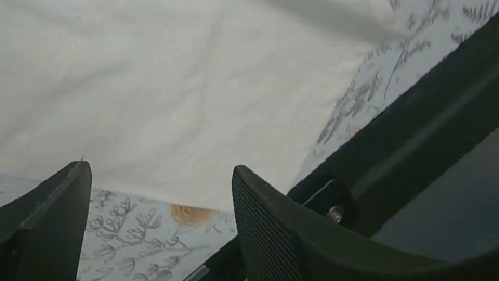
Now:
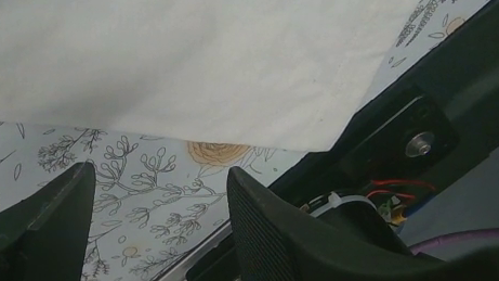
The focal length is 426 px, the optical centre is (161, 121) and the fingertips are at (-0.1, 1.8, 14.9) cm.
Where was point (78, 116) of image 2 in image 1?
[99, 179]
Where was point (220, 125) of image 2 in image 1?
[197, 193]
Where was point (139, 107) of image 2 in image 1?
[143, 176]
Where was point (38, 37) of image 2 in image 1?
[86, 122]
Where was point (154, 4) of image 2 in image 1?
[165, 106]
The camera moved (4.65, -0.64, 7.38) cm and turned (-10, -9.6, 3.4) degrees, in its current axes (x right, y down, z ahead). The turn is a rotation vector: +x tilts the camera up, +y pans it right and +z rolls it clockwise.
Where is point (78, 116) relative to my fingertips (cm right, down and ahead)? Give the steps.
In image 1: (99, 179)
Lens distortion: small
With the camera's turn undone = (99, 179) rotated by (10, 9.6, -3.4) degrees = (172, 105)
Shift in x = 172 - 78 = 94 px
Pixels from centre = 172 - 161 = 11 px
Depth = (focal length * move right - pixels from centre * move ahead) / shift = (426 * 4.65 - 11 * 7.38) / 94 = (1980.9 - 81.18) / 94 = 1899.72 / 94 = 20.2 cm
Right of the camera = (x - centre x) * depth / focal length = (78 - 161) * 20.2 / 426 = -3.9 cm
Down from the camera = (y - centre y) * depth / focal length = (116 - 121) * 20.2 / 426 = -0.2 cm
From the fingertips = (right, down, depth) - fingertips = (-3.9, -0.2, 20.2) - (-0.1, 1.8, 14.9) = (-3.8, -2.0, 5.3) cm
Between the fingers? no
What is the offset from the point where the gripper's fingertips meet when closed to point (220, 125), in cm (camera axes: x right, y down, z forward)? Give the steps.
In image 1: (197, 193)
Lens distortion: small
With the camera's turn undone = (197, 193) rotated by (10, 9.6, -3.4) degrees = (272, 114)
Shift in x = 272 - 220 = 52 px
Pixels from centre = 272 - 161 = 111 px
Depth = (focal length * move right - pixels from centre * move ahead) / shift = (426 * 4.65 - 111 * 7.38) / 52 = (1980.9 - 819.18) / 52 = 1161.72 / 52 = 22.3 cm
Right of the camera = (x - centre x) * depth / focal length = (220 - 161) * 22.3 / 426 = 3.1 cm
Down from the camera = (y - centre y) * depth / focal length = (125 - 121) * 22.3 / 426 = 0.2 cm
From the fingertips = (right, down, depth) - fingertips = (3.1, 0.2, 22.3) - (-0.1, 1.8, 14.9) = (3.2, -1.6, 7.4) cm
Between the fingers? no
